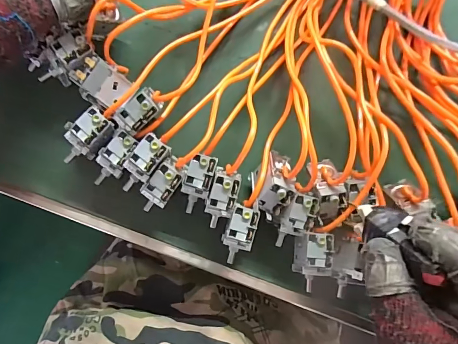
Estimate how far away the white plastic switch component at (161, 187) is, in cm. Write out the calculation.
Opposite edges: (181, 168), (145, 211)
Actual span: about 5.1 cm
Apparent span = sqrt((181 - 145)^2 + (211 - 168)^2) = 56 px
Focal length: about 360 px
Depth = focal length * actual span / apparent span = 360 * 5.1 / 56 = 32.8 cm
